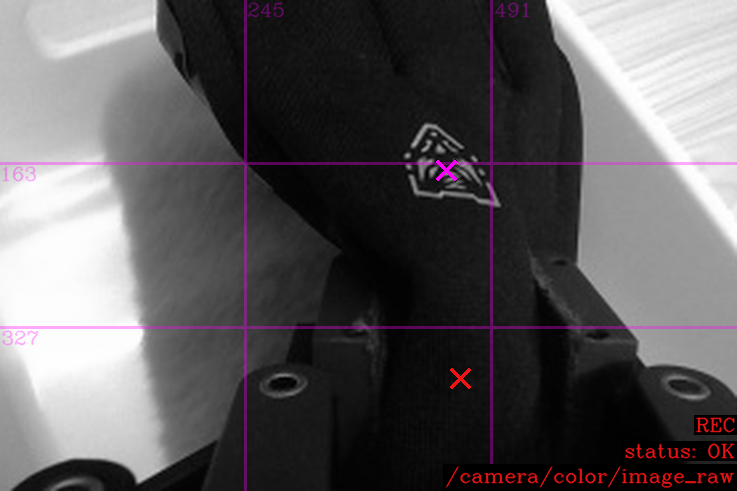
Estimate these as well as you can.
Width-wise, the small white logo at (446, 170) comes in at 0.5 inches.
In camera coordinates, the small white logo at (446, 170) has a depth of 3.6 inches.
